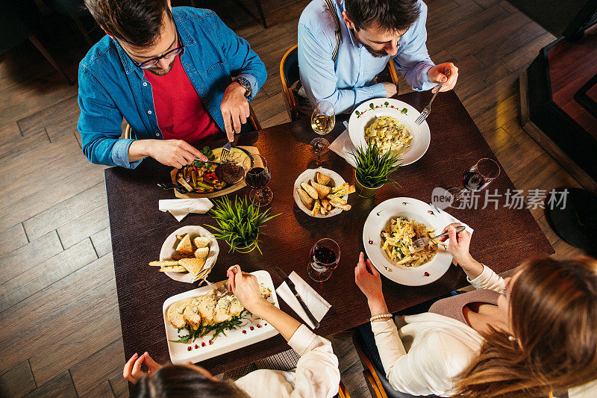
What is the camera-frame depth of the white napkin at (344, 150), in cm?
164.3
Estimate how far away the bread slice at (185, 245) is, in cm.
135.4
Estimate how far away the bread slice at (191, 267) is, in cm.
130.4
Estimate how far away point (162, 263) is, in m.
1.315
